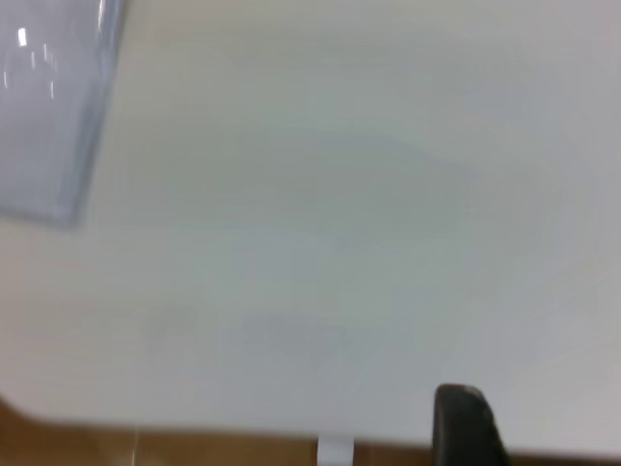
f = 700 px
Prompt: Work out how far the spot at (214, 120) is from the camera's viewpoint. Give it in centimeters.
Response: 47.1 cm

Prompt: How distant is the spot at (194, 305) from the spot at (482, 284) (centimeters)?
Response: 18.9 cm

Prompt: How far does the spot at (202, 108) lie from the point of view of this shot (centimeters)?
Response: 47.3 cm

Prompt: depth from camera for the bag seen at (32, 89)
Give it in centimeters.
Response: 46.3 cm

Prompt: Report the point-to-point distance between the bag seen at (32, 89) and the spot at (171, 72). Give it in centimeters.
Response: 9.0 cm

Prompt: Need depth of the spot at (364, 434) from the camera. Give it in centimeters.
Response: 42.9 cm

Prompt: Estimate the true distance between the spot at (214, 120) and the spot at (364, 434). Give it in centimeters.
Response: 22.7 cm

